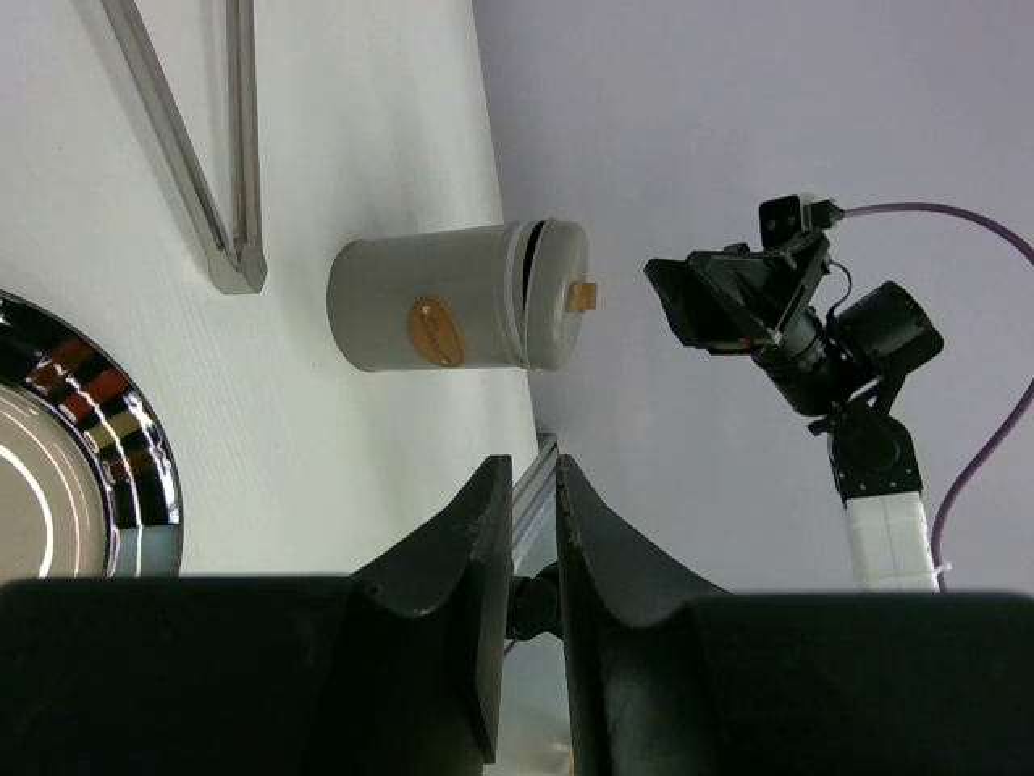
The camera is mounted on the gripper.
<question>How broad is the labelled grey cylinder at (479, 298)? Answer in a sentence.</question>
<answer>The physical width of the labelled grey cylinder at (479, 298) comes out to 9.3 centimetres.</answer>
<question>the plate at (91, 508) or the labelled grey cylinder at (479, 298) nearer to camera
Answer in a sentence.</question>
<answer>Of the two, the plate at (91, 508) and the labelled grey cylinder at (479, 298), the one nearest the camera is the plate.</answer>
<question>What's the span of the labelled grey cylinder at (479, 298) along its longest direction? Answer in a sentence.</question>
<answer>The longest visible dimension of the labelled grey cylinder at (479, 298) is 18.8 centimetres.</answer>
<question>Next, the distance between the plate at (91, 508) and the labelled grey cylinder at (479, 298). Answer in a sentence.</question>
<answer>The vector from the plate at (91, 508) to the labelled grey cylinder at (479, 298) has a length of 23.6 centimetres.</answer>
